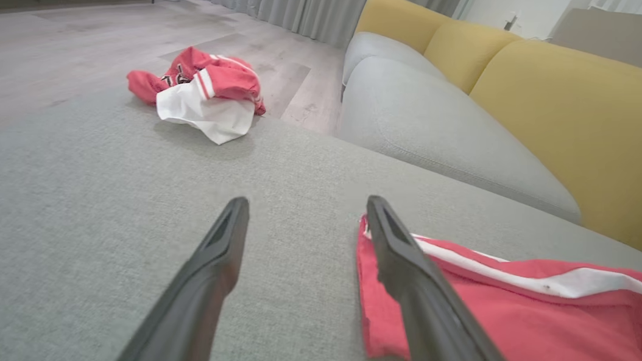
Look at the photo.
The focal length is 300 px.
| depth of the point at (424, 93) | 1021 millimeters. |
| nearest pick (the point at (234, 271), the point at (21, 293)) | The point at (234, 271). |
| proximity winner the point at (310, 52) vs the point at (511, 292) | The point at (511, 292). |
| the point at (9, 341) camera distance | 142 millimeters. |
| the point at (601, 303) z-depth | 266 millimeters. |
